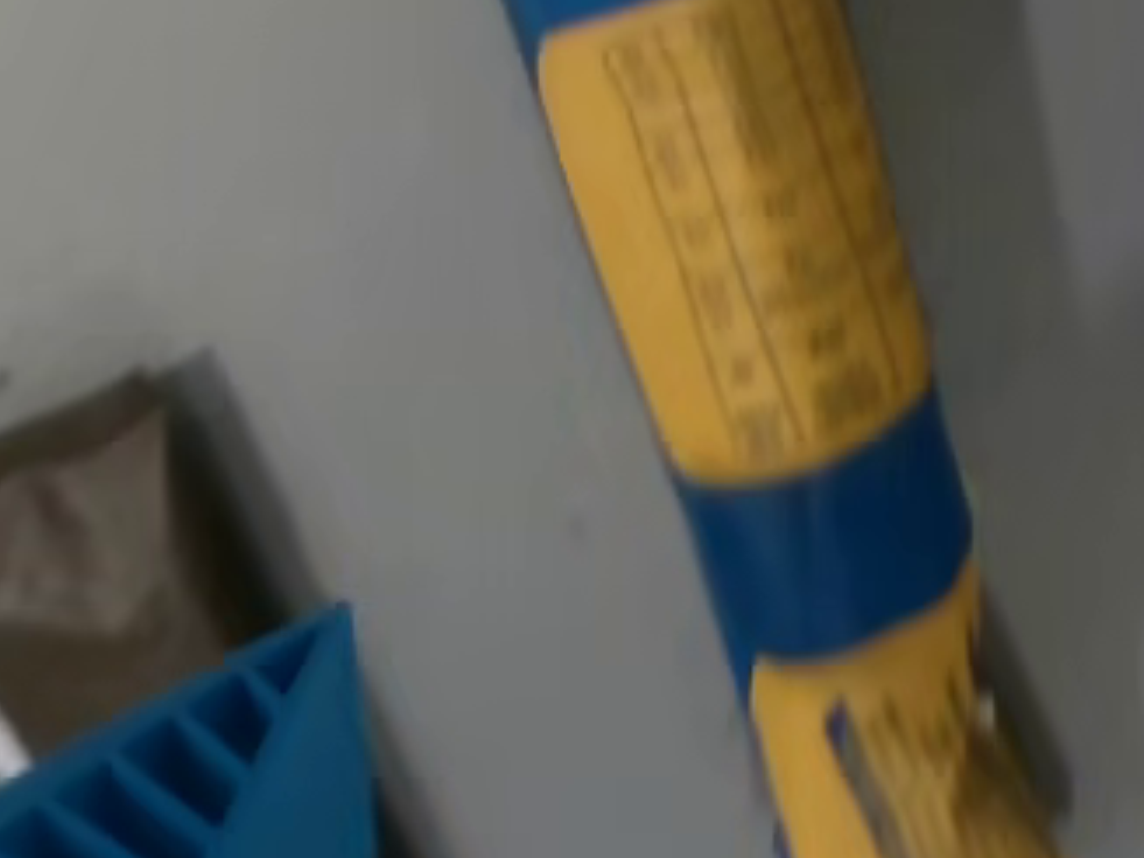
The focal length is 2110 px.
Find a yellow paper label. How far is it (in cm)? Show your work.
Location: (708, 110)
Edges: (598, 259), (882, 173)
Apparent size = sqrt((882 - 598)^2 + (259 - 173)^2) = 297 px
Real size: about 3.1 cm
Distance from the camera = focal length * real size / apparent size = 2110 * 3.1 / 297 = 22.0 cm
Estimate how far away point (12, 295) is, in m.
0.252
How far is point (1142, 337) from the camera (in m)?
0.251
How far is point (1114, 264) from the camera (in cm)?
24.8
